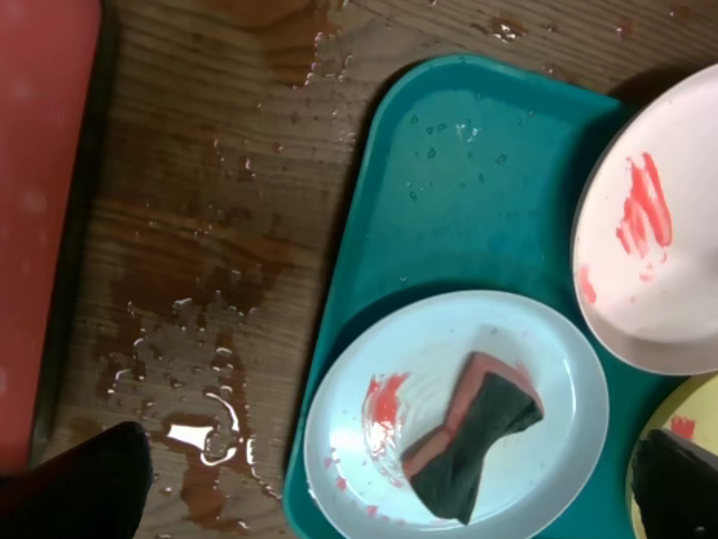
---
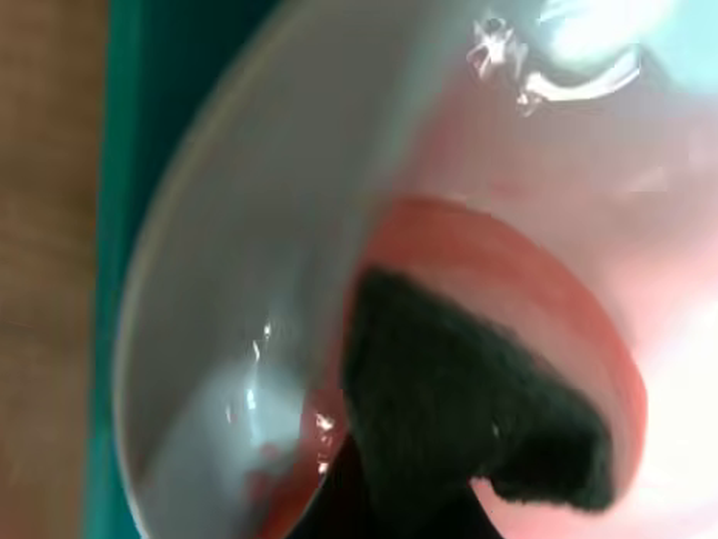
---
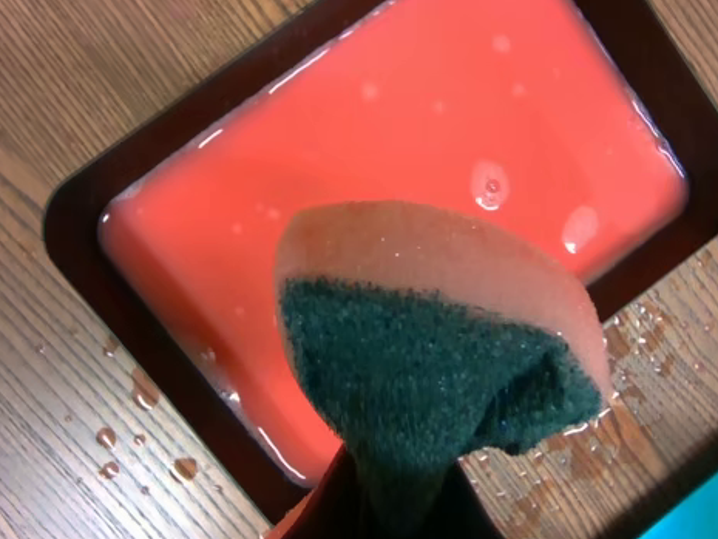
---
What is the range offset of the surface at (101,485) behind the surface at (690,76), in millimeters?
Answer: 43 mm
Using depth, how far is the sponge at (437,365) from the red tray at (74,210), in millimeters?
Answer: 204 mm
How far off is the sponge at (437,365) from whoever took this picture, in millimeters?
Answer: 70 mm
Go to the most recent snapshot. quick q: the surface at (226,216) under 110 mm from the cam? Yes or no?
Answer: no
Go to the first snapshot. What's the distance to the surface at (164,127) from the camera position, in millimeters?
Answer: 253 mm
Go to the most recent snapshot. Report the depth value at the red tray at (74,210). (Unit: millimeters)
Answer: 221 mm
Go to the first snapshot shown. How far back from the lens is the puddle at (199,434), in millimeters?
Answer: 297 mm
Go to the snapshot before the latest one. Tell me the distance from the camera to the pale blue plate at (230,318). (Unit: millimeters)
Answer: 96 mm
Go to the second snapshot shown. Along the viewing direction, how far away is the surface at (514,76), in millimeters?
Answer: 76 mm
